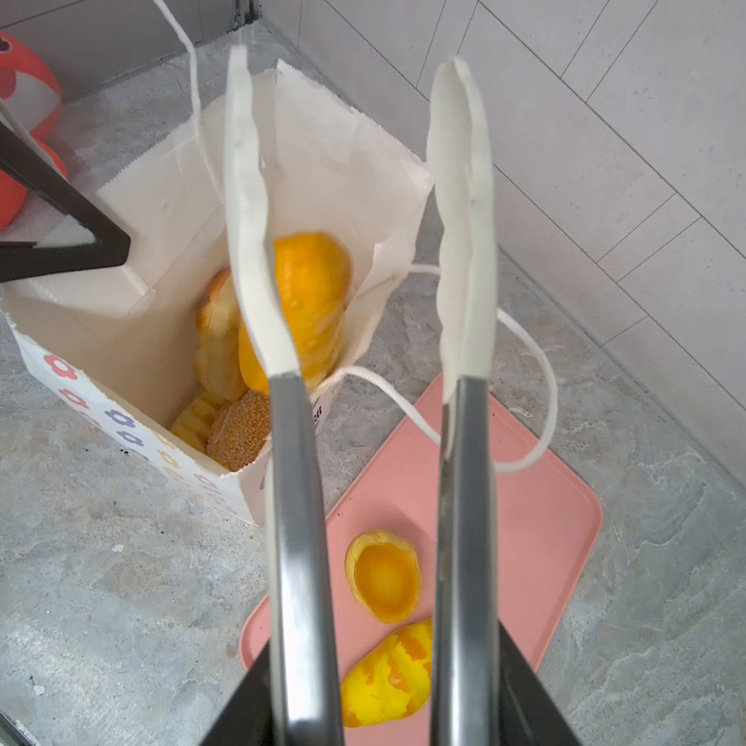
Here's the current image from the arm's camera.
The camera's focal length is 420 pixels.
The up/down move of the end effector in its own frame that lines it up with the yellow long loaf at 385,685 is 294 millimetres down.
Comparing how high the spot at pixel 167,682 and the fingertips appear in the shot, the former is lower.
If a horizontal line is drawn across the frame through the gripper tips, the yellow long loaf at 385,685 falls below it.
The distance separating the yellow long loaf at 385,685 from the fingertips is 339 millimetres.
